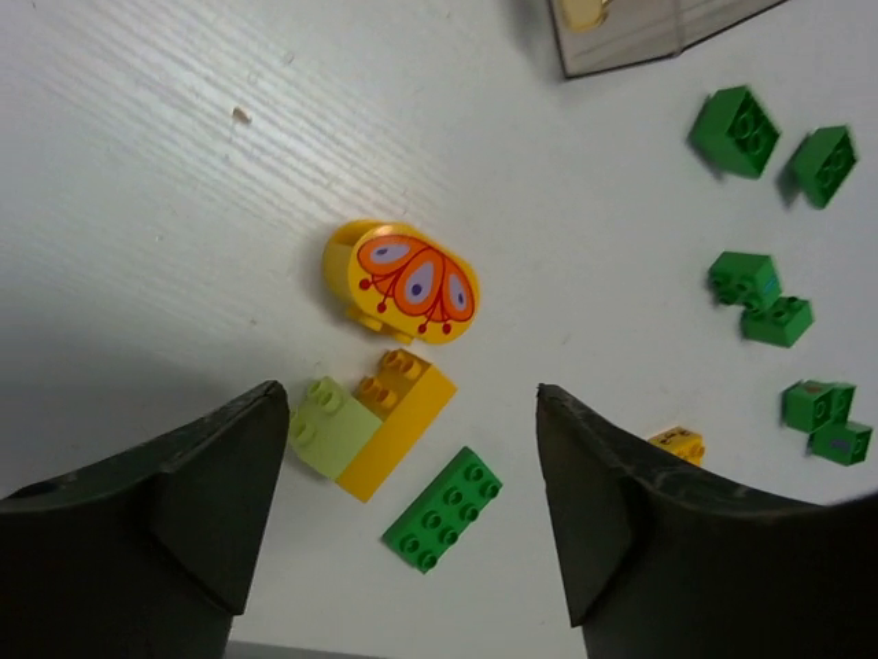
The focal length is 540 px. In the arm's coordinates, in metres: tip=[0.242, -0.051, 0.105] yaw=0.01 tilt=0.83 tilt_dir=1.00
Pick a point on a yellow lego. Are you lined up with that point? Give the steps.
Yellow lego: at (404, 287)
Spot straight below the gripper: (300, 331)
Offset right in the picture ~ 0.032 m
Offset up in the picture ~ 0.021 m
Picture right, in the arm's axes = (cos(yaw), sin(yaw)) = (cos(0.01), sin(0.01)) = (1.000, 0.010)
Picture up, in the arm's axes = (-sin(yaw), cos(yaw)) = (-0.010, 1.000)
Move = offset right * picture right + offset up * picture up = 0.032 * (1.000, 0.010) + 0.021 * (-0.010, 1.000) = (0.032, 0.021) m
Target = tip + move = (0.242, -0.051) + (0.032, 0.021) = (0.274, -0.030) m
Distance to move = sqrt(0.032**2 + 0.021**2) = 0.038 m
Lined up (within 0.02 m)? 0.038 >= 0.02, so no
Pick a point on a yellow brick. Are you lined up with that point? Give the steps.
Yellow brick: at (678, 440)
Spot straight below the gripper: (300, 331)
Offset right in the picture ~ 0.246 m
Offset up in the picture ~ -0.097 m
Picture right, in the arm's axes = (cos(yaw), sin(yaw)) = (cos(0.01), sin(0.01)) = (1.000, 0.010)
Picture up, in the arm's axes = (-sin(yaw), cos(yaw)) = (-0.010, 1.000)
Move = offset right * picture right + offset up * picture up = 0.246 * (1.000, 0.010) + (-0.097) * (-0.010, 1.000) = (0.247, -0.095) m
Target = tip + move = (0.242, -0.051) + (0.247, -0.095) = (0.489, -0.146) m
Distance to move = sqrt(0.247**2 + (-0.095)**2) = 0.265 m
Lined up (within 0.02 m)? 0.265 >= 0.02, so no
